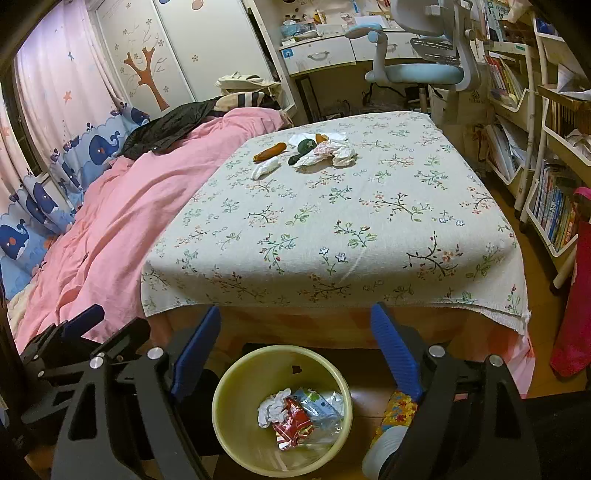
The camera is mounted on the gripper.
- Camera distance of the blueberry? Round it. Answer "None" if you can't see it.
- None
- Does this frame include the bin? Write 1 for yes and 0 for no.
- 1
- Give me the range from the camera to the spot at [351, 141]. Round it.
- 40 centimeters.
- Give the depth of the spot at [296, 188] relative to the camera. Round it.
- 32 centimeters.
